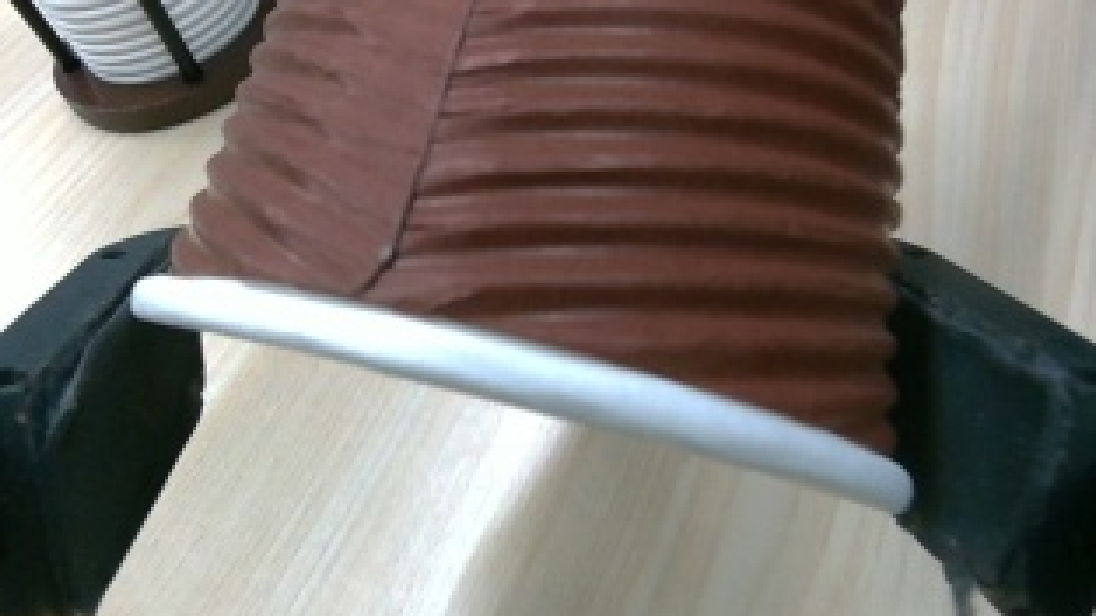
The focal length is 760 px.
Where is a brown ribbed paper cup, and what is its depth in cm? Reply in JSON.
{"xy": [565, 138], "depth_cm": 6.2}
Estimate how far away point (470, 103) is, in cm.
6.3
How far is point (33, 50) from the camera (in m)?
0.351
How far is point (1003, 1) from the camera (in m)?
0.224
